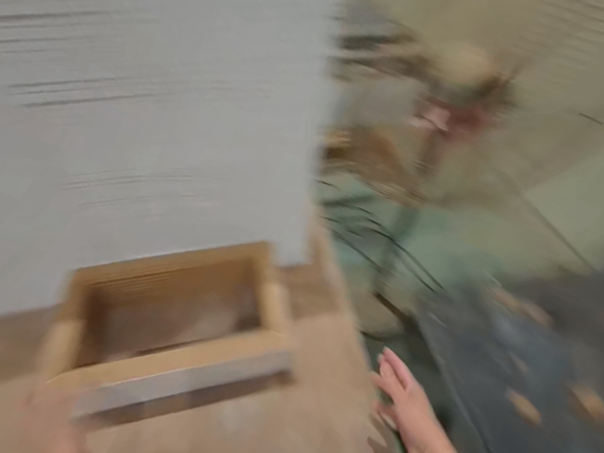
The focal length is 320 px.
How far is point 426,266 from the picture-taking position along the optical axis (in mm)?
1395

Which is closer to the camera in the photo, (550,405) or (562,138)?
(550,405)

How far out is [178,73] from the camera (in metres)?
0.452

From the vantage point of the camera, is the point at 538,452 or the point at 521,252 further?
the point at 521,252

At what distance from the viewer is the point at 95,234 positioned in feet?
2.164

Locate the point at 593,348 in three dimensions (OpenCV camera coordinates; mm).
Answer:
(731, 306, 814)

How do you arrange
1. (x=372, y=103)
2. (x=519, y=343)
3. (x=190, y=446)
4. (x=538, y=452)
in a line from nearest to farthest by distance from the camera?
(x=190, y=446), (x=538, y=452), (x=519, y=343), (x=372, y=103)

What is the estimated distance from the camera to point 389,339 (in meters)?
1.486

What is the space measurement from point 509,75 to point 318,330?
2.263ft

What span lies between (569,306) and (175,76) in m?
1.105

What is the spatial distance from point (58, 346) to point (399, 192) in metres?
1.307

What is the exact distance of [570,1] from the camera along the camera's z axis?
59.0 cm

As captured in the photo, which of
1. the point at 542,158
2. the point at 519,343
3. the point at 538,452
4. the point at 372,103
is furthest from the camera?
the point at 372,103

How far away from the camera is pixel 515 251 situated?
1.093 meters

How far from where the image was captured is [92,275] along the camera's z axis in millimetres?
671

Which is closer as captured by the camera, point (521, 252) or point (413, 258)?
point (521, 252)

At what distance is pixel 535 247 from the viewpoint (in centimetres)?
103.6

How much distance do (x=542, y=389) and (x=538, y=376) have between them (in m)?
0.031

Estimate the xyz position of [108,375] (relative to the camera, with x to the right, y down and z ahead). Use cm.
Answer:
(-33.5, 25.8, 56.3)

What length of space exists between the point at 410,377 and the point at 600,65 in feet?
3.465

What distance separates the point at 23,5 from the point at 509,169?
1.293 meters

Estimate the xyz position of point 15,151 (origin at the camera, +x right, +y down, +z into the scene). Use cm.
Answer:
(-45.3, -11.8, 51.4)

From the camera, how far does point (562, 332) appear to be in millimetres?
878
